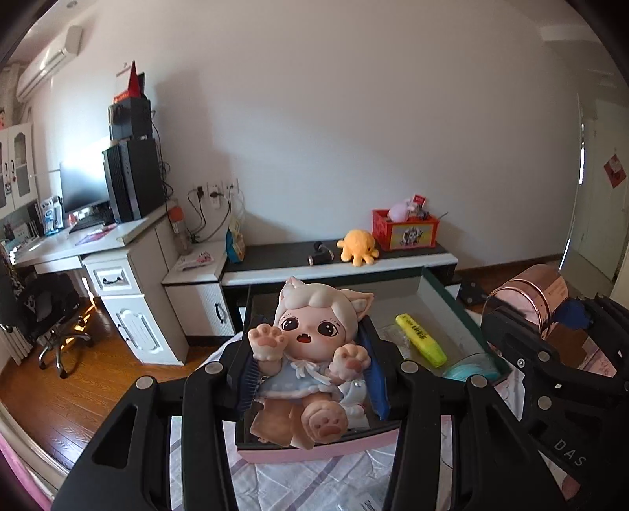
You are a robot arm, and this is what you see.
<question>I need to know if the yellow highlighter seen at (420, 340) is closer than 60 centimeters to the camera. (yes/no)</question>
<answer>yes</answer>
<question>depth of pixel (503, 221)
Answer in centimeters.</question>
<answer>~146.6 centimeters</answer>
<question>camera to pixel (246, 75) distance pls
Answer in centimeters.</question>
<answer>~93.4 centimeters</answer>
<question>how far pixel (246, 75) from pixel (319, 401)
Answer in centimeters.</question>
<answer>~133.8 centimeters</answer>
<question>Tell me the distance between the yellow highlighter seen at (420, 340) and pixel (135, 123). Answer in centimeters.</question>
<answer>~128.4 centimeters</answer>
<question>Which one's nearer, pixel (135, 123) or pixel (319, 401)?</question>
<answer>pixel (319, 401)</answer>
<question>Work out which of pixel (300, 421) and pixel (273, 133) is closer to the camera.</question>
<answer>pixel (300, 421)</answer>
<question>Are the camera and pixel (366, 161) separated by more than 200 centimeters? (yes/no)</question>
<answer>no</answer>
